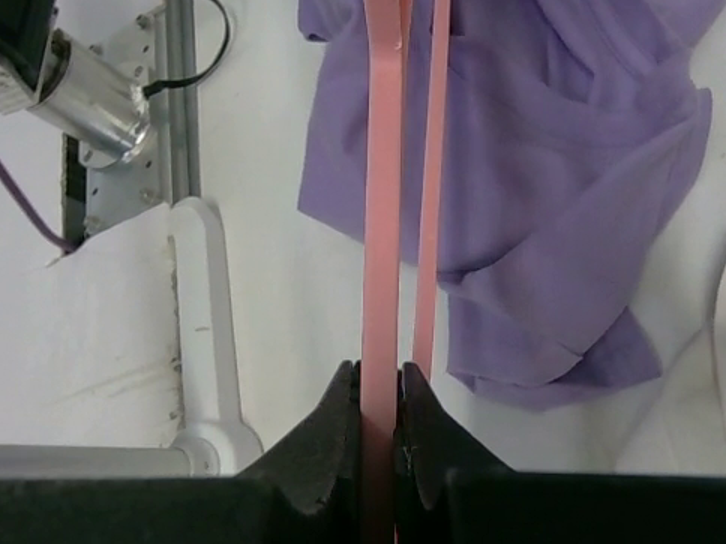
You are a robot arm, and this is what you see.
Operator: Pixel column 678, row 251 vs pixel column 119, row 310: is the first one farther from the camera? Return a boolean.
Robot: False
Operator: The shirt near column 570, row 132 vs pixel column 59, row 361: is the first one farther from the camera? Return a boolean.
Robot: False
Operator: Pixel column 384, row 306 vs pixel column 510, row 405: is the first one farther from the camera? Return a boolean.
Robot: False
